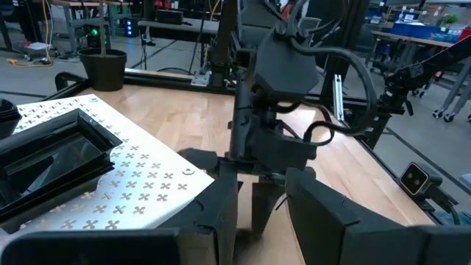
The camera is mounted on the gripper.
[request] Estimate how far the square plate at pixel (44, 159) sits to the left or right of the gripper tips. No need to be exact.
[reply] 13 centimetres to the left
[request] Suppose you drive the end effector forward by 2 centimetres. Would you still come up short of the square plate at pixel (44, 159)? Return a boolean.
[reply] True
